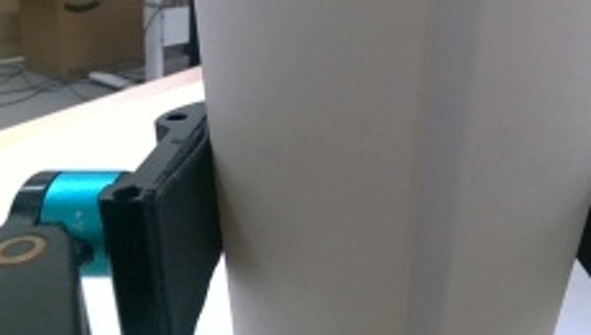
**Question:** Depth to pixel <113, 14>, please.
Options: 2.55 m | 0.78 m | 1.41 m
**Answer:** 2.55 m

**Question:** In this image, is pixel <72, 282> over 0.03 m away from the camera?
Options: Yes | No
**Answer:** Yes

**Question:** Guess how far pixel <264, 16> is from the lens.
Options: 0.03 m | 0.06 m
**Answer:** 0.06 m

